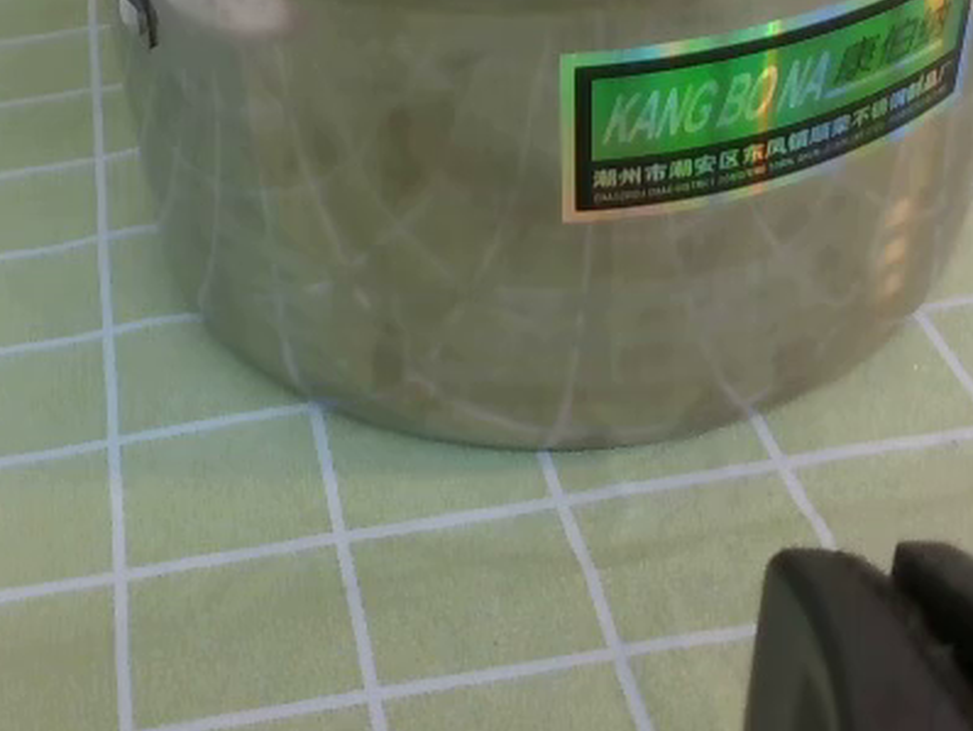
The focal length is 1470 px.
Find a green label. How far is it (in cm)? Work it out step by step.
Position in the image: (776, 81)
Endpoints: (562, 150), (969, 34)
Apparent span = √((969 − 562)² + (150 − 34)²) = 423 px
Physical span ≈ 8.0 cm
Distance = focal length × physical span / apparent span = 1470 × 8.0 / 423 = 27.8 cm
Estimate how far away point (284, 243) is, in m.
0.32
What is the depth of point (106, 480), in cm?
34.6
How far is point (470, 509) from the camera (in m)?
0.33
